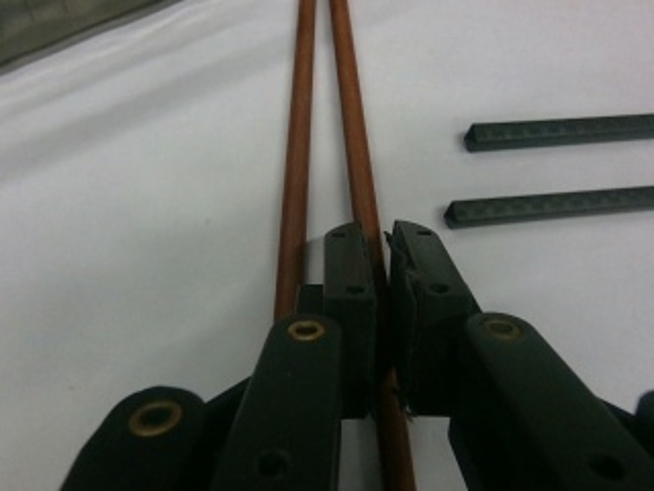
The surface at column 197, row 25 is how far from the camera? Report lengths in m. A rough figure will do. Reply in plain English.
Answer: It's 0.14 metres away.
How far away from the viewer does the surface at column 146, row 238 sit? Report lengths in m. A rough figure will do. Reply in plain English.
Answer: About 0.12 metres from the camera.
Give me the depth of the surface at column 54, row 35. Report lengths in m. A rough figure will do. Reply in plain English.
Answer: The camera is 0.13 metres from the surface at column 54, row 35.
